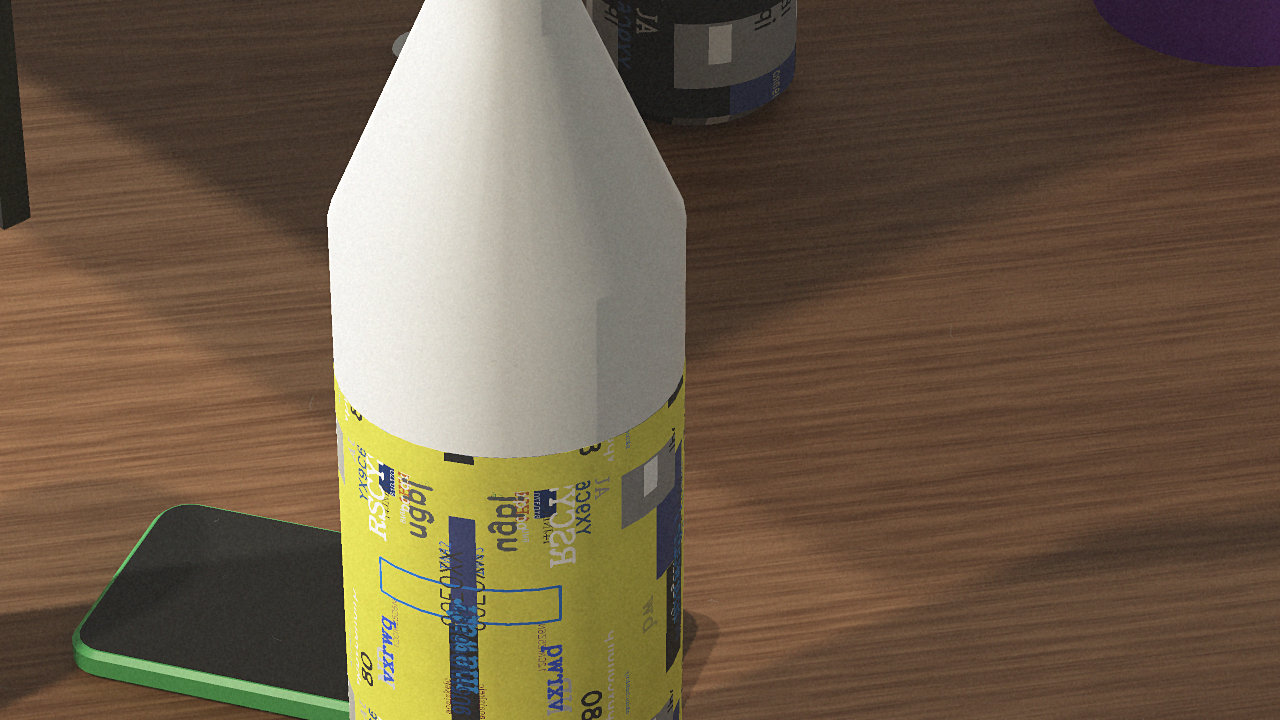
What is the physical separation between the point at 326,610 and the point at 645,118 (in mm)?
273

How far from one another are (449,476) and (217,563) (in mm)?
216

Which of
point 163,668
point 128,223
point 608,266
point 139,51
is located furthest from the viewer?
point 139,51

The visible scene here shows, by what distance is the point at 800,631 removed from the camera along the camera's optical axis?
1.08 meters

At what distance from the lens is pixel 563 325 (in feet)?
2.85

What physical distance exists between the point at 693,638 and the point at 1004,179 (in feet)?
0.81

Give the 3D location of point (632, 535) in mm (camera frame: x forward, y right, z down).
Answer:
(908, -2, 38)

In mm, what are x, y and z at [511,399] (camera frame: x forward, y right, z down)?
(876, -27, 8)

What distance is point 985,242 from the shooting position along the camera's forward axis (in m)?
1.24

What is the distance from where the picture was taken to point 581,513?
896mm

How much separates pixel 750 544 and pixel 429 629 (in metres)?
0.21

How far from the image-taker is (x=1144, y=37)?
4.375ft

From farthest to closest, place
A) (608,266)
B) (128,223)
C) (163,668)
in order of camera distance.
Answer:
1. (128,223)
2. (163,668)
3. (608,266)

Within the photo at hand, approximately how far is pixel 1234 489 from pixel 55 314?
33.7 centimetres

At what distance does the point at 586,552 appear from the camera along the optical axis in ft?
2.96

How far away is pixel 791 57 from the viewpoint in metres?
1.30

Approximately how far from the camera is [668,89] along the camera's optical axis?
128.0cm

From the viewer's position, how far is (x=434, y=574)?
90.5 cm

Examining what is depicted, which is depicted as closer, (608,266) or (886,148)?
(608,266)

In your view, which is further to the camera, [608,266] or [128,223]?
[128,223]

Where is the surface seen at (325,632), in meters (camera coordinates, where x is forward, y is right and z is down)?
(1.067, -0.079, 0.069)

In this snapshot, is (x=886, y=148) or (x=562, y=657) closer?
(x=562, y=657)

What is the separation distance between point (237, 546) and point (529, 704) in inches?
7.74
